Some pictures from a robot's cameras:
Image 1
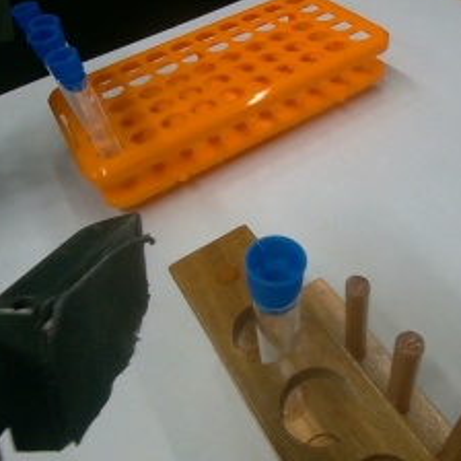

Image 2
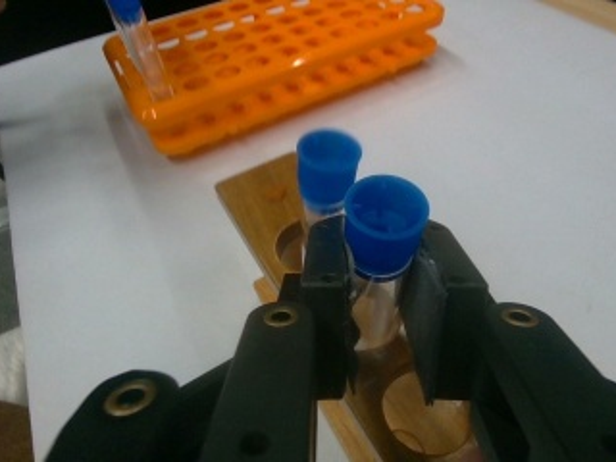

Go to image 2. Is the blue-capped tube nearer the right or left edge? left
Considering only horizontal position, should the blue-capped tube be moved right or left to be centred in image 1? right
